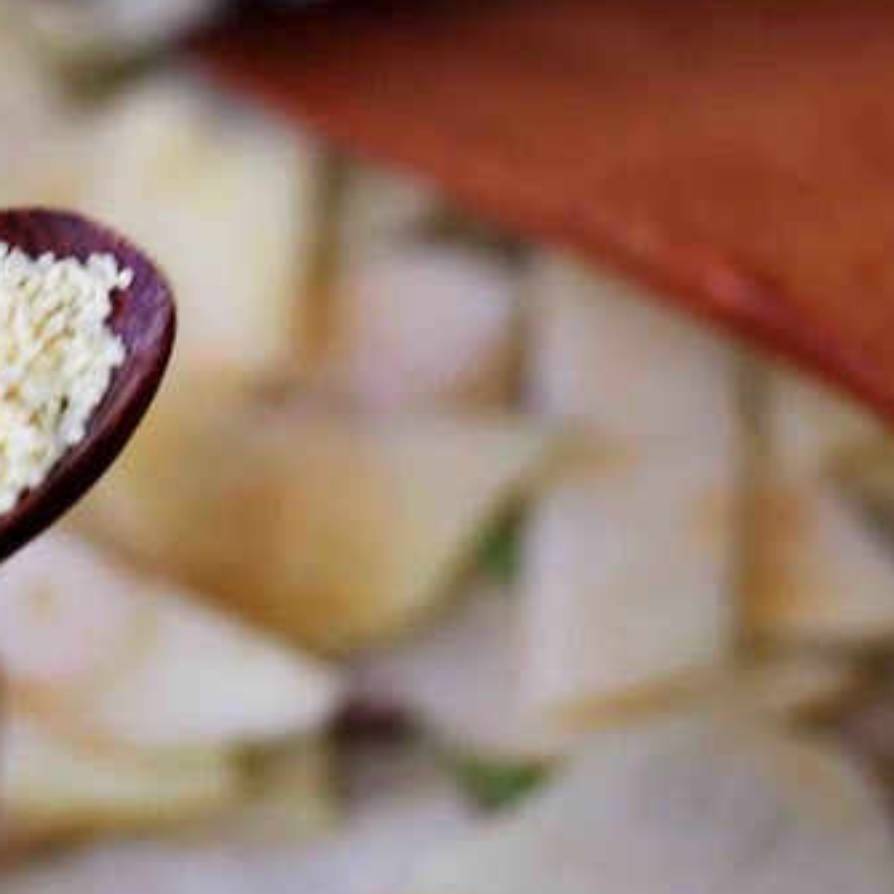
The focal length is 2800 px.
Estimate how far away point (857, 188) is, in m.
0.27
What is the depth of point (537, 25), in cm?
30.3
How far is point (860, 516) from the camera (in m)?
0.28
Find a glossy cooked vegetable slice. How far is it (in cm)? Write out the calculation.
Position in the image: (318, 511)
Opposite edges: (89, 521), (511, 500)
Size in the image = √((511 - 89)² + (521 - 500)²) = 423 px
True size ≈ 4.1 cm
Distance from the camera = focal length · true size / size in the image = 2800 · 4.1 / 423 = 27.1 cm
